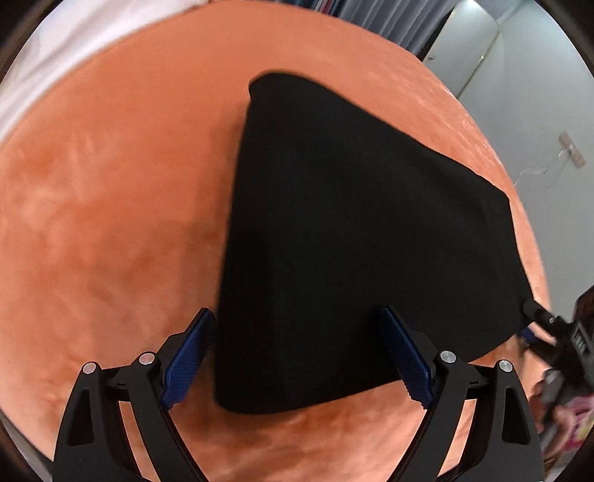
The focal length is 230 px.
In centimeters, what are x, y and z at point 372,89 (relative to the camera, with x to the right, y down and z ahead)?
(12.9, -28.6, 32.6)

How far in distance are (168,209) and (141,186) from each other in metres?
0.033

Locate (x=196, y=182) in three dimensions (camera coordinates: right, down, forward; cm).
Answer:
(-7.5, -4.7, 14.9)

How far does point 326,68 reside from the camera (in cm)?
31.1

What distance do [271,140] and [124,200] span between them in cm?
11.9

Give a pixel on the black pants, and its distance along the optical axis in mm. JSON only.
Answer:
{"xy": [353, 223], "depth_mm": 154}

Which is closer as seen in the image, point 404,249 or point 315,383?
point 315,383

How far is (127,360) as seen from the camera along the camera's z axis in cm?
8.9

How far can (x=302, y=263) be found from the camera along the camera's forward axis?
0.134m

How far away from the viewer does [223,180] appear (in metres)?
0.157

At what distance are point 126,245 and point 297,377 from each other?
0.131 m

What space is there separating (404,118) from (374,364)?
36.2 centimetres

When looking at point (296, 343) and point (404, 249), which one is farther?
point (404, 249)

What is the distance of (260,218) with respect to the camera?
0.452 ft

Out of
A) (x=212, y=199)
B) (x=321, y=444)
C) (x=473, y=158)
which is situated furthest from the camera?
(x=473, y=158)

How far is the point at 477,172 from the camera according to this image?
13.37 inches

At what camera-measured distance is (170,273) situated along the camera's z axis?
11.9cm

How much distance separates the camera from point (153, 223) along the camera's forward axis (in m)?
0.127

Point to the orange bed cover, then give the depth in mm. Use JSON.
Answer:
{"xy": [111, 230], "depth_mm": 115}

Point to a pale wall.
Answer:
(520, 93)
